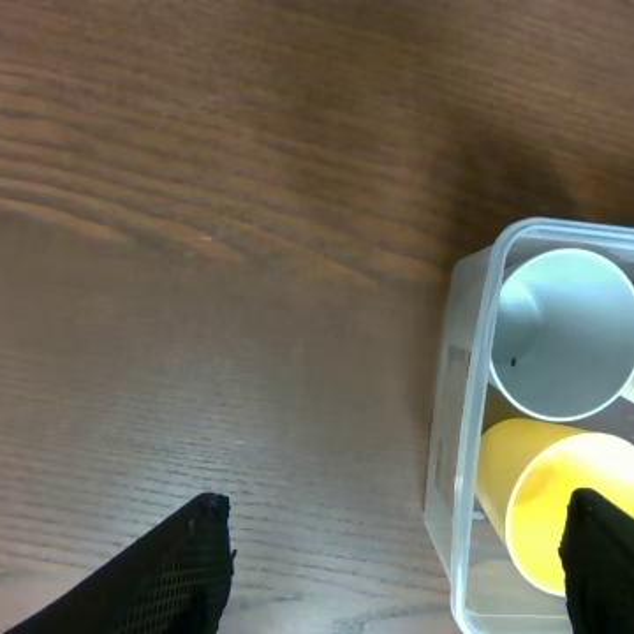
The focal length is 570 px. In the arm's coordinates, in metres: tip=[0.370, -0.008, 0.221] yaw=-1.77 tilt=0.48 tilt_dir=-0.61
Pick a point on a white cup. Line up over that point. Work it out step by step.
White cup: at (569, 310)
Spot straight below the gripper: (300, 369)
Error right in the picture ≈ 0.142 m
Error up in the picture ≈ 0.034 m
Picture right, in the arm's axes = (cos(yaw), sin(yaw)) = (cos(-1.77), sin(-1.77)) = (-0.198, -0.980)
Picture up, in the arm's axes = (-sin(yaw), cos(yaw)) = (0.980, -0.198)
Move = error right × picture right + error up × picture up = 0.142 × (-0.198, -0.980) + 0.034 × (0.980, -0.198) = (0.005, -0.146) m
Target = tip + move = (0.370, -0.008) + (0.005, -0.146) = (0.375, -0.154) m
Length of the move = √(0.005² + (-0.146)²) = 0.146 m
Lined up to begin with (within 0.02 m)? 0.146 ≥ 0.02, so no
